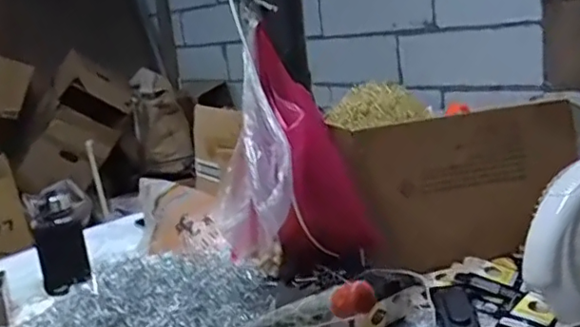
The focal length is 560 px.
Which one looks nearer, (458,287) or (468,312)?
(468,312)

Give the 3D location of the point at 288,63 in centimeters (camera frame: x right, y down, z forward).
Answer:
(-0.2, -13.9, 77.7)

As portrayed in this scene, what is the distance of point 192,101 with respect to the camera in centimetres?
287.9

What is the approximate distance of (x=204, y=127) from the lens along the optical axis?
3.837ft

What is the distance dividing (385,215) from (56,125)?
2059 millimetres

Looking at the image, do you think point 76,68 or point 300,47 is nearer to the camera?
point 300,47

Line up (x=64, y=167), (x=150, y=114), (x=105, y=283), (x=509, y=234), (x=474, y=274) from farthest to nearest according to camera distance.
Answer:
(x=150, y=114)
(x=64, y=167)
(x=509, y=234)
(x=474, y=274)
(x=105, y=283)

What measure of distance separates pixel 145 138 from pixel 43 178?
0.515 meters

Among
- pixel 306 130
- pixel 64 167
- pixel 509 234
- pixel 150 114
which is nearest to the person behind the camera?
pixel 306 130

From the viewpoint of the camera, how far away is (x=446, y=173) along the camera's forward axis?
2.801ft

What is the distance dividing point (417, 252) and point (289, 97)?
1.048 ft

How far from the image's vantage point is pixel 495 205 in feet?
2.970

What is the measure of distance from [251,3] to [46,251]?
0.554 metres

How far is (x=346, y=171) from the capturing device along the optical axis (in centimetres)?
77.6

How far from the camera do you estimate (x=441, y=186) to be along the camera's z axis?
860 millimetres

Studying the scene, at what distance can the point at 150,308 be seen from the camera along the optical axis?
1.994ft

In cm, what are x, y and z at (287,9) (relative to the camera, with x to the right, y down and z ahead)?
(-0.3, -21.2, 77.7)

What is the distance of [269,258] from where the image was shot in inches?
29.71

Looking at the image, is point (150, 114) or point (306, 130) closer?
point (306, 130)

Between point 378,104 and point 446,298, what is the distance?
566 millimetres

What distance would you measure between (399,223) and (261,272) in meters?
0.241

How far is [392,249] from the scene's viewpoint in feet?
2.776

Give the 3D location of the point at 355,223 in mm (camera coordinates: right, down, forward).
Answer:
(94, 87, 814)
